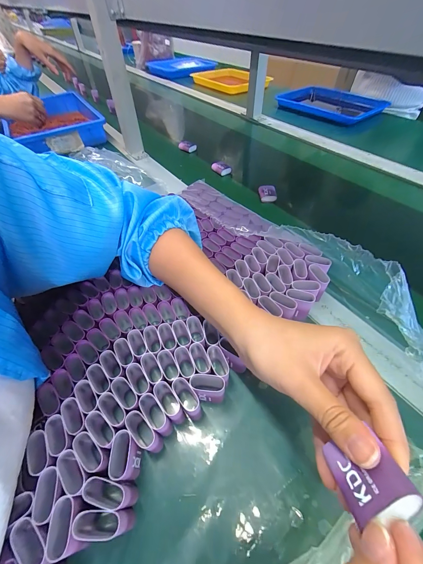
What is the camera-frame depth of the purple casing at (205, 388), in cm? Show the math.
Edge pixels: (189, 383), (225, 383)
Actual size across the view: about 3.7 cm
Apparent size = 225 - 189 = 36 px
Focal length: about 240 px
Depth = focal length * actual size / apparent size = 240 * 3.7 / 36 = 24.7 cm
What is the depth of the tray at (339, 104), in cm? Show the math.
Edge pixels: (280, 93), (376, 115)
Actual size across the view: about 35.5 cm
Apparent size = sqrt((376 - 280)^2 + (115 - 93)^2) = 98 px
Depth = focal length * actual size / apparent size = 240 * 35.5 / 98 = 86.9 cm
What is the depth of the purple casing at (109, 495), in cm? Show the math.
Edge pixels: (82, 489), (137, 500)
Actual size across the view: about 4.7 cm
Apparent size = sqrt((137 - 82)^2 + (500 - 489)^2) = 56 px
Depth = focal length * actual size / apparent size = 240 * 4.7 / 56 = 20.1 cm
